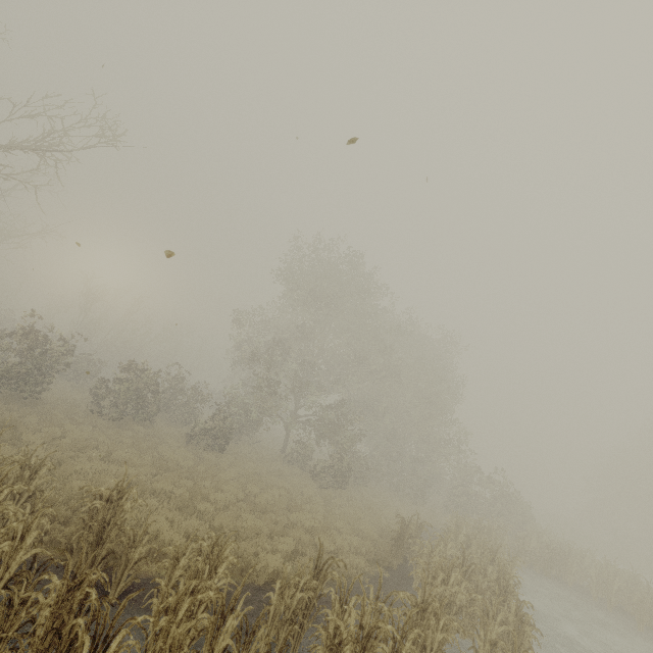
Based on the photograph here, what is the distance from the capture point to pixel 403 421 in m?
27.7

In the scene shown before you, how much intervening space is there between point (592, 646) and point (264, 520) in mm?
12193

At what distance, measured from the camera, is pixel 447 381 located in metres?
28.6

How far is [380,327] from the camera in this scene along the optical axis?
89.6 feet

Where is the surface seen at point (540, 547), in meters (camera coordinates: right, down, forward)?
(12.29, 12.70, 18.77)

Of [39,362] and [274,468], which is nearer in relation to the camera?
[39,362]

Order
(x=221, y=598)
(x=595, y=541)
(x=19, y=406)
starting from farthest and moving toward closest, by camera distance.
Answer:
(x=595, y=541) → (x=19, y=406) → (x=221, y=598)

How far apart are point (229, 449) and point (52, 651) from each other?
16.5 metres

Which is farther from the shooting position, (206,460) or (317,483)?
(317,483)

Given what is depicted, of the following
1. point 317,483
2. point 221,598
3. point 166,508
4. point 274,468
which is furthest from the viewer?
point 274,468

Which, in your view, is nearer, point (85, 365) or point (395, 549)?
point (395, 549)

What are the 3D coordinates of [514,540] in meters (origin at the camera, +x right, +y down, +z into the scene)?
(10.94, 12.42, 18.97)

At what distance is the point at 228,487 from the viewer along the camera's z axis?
12438 mm

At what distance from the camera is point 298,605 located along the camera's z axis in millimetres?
6293

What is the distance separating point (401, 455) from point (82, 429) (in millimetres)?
21529

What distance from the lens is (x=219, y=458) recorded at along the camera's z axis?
16.6 metres

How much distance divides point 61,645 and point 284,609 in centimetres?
348

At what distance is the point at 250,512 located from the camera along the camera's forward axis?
11.5 metres

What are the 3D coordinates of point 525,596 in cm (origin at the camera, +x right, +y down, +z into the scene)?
(857, 1160, 1403)

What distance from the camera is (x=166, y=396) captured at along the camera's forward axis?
23.1m

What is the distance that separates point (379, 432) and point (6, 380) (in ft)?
79.3

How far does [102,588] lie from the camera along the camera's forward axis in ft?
20.3
